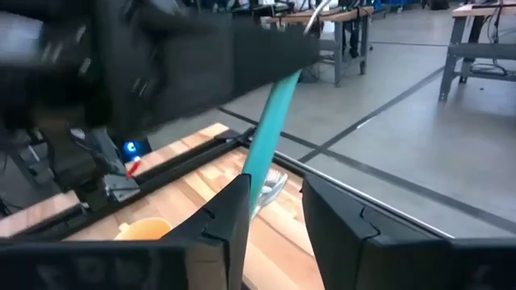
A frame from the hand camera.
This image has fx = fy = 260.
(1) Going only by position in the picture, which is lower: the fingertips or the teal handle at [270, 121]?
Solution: the fingertips
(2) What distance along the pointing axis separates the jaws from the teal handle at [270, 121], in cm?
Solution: 1
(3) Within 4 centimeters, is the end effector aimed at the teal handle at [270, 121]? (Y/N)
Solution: Y
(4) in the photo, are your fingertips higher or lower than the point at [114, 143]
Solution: lower
